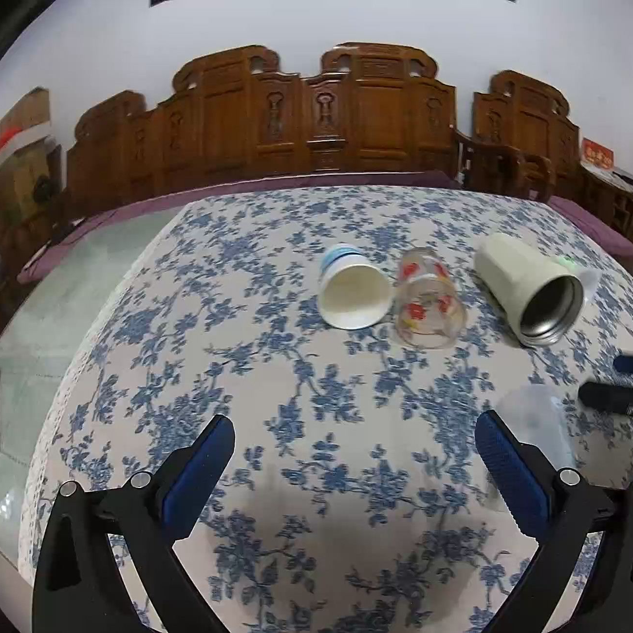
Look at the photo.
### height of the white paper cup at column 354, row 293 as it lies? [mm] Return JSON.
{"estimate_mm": 65}

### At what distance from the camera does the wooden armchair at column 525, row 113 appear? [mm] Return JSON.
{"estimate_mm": 1043}

